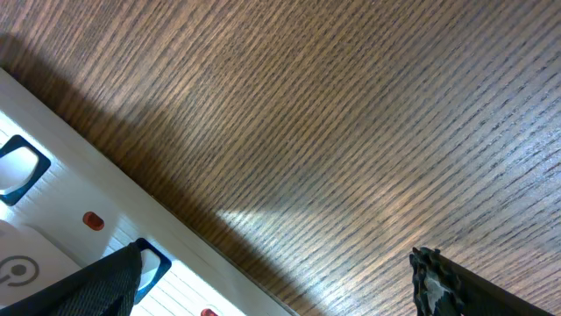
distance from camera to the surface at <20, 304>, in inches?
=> 2.3 in.
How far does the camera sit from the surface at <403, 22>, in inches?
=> About 3.5 in.
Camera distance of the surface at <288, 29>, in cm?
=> I'd estimate 9.3 cm.
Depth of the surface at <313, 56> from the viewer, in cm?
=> 9.5 cm.
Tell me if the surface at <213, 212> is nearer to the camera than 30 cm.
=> Yes
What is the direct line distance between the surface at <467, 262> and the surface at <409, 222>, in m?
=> Somewhere around 0.027 m.
